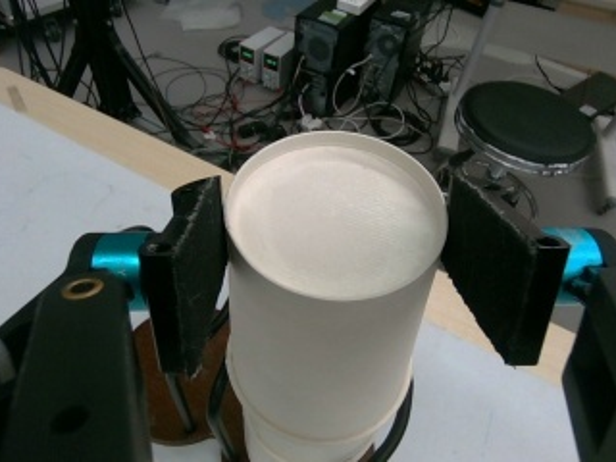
The top cup at x=332, y=260 or pixel x=195, y=397: which one is nearer the camera?
Answer:
The top cup at x=332, y=260
Which is farther from the spot the photo was taken from, pixel x=183, y=364 or pixel x=116, y=112?
Answer:
Pixel x=116, y=112
Roughly how far is pixel x=60, y=114 from the top cup at x=332, y=260 in the actual scene?
Answer:
Around 57.6 cm
distance camera pixel x=185, y=231
Answer:
Around 7.9 cm
Could you figure out which of pixel x=241, y=280 and pixel x=60, y=114 is farther away?
Answer:
Pixel x=60, y=114
Work out how far pixel x=511, y=129 is from the camera's viewpoint.
Answer:
Around 95.4 cm
Taking depth into account, what's the distance between pixel x=183, y=364 and pixel x=195, y=397?
Answer:
Around 25.0 cm
